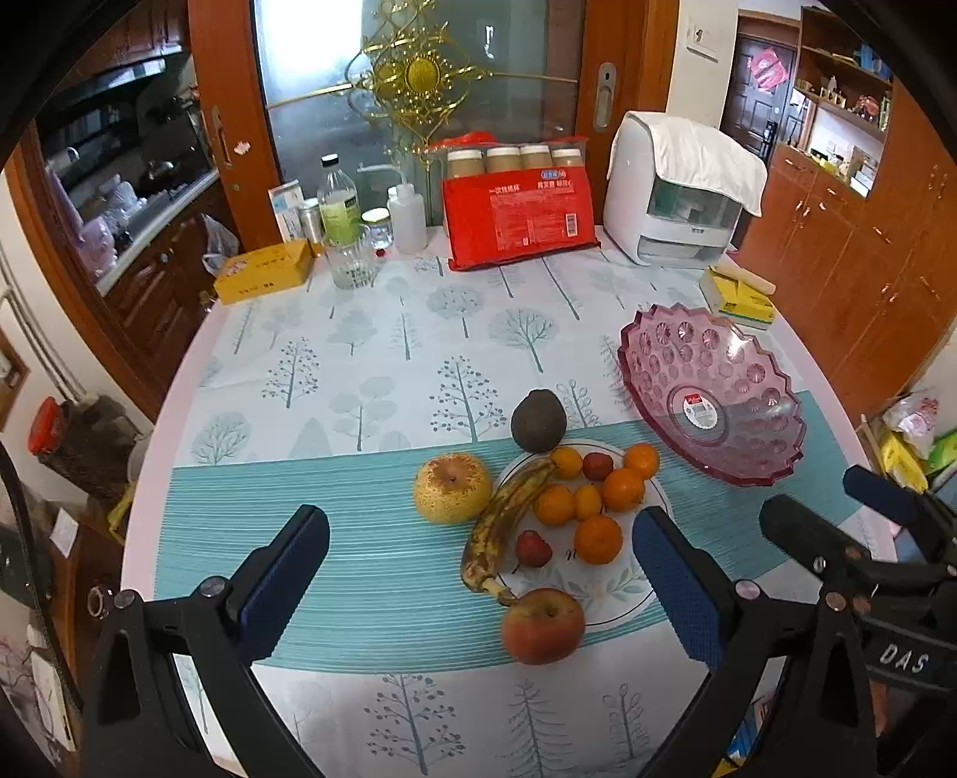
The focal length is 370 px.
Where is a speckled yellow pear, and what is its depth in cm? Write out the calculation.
Location: (453, 485)
Edge pixels: (413, 488), (491, 488)
Apparent size = 491 − 413 = 78 px
Actual size ≈ 6.9 cm
Depth = focal length × actual size ÷ apparent size = 370 × 6.9 ÷ 78 = 32.7 cm
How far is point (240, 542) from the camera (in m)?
0.317
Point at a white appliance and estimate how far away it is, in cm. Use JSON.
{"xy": [669, 225], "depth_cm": 52.7}
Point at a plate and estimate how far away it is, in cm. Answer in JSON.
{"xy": [613, 592], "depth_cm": 29.9}
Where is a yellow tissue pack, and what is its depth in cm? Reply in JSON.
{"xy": [284, 266], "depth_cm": 54.5}
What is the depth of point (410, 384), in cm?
44.4
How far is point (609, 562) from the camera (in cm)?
30.2
